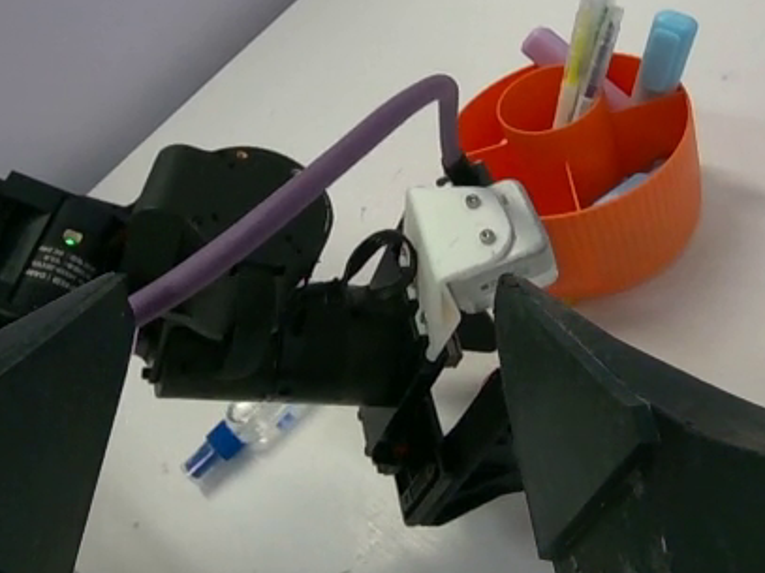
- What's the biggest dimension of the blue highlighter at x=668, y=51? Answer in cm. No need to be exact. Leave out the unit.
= 5
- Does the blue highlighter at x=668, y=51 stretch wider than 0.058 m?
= no
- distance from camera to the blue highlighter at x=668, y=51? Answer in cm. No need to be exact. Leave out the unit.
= 40
